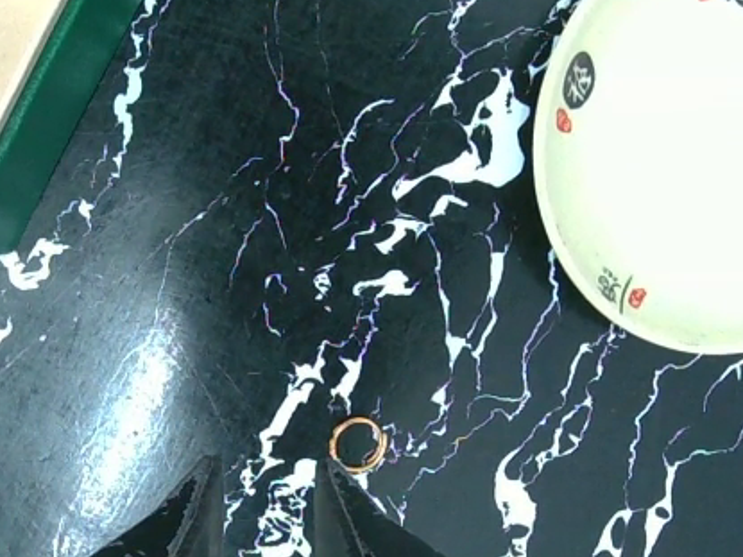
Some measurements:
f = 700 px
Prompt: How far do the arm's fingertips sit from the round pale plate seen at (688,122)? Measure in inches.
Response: 8.4 in.

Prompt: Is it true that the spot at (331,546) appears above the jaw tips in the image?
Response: No.

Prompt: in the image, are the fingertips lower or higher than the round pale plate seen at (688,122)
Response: Lower.

